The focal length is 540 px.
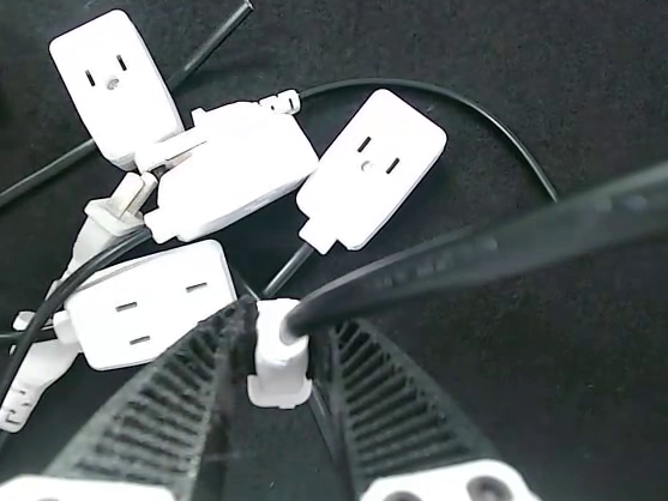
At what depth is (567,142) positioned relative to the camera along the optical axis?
0.649 feet

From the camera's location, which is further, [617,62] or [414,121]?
[617,62]

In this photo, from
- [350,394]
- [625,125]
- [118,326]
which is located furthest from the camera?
[625,125]

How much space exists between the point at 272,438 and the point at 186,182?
8.8 centimetres

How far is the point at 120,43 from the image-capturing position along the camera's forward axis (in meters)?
0.186

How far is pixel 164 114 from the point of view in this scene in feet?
0.600

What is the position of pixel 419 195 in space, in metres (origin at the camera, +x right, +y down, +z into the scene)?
(0.030, -0.020, 0.196)

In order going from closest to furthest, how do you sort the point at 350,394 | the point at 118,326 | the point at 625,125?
1. the point at 350,394
2. the point at 118,326
3. the point at 625,125

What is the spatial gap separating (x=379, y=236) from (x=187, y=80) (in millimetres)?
96

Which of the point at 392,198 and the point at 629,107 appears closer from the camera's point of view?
the point at 392,198

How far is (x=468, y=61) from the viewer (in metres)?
0.205

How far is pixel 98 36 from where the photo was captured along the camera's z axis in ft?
0.613

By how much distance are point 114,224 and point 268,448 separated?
0.089 metres

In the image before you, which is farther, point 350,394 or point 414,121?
point 414,121

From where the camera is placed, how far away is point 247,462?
0.591 ft

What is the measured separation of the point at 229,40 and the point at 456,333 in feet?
0.459

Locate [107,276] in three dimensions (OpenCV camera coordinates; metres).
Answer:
(-0.071, 0.008, 0.169)

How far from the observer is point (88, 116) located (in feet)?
0.598

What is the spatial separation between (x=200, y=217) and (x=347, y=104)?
74mm

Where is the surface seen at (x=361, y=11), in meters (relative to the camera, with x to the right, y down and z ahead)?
(0.011, -0.093, 0.211)

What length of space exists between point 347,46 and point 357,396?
15.2 centimetres

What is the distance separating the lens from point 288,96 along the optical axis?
7.60 inches

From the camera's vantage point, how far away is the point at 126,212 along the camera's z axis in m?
0.180
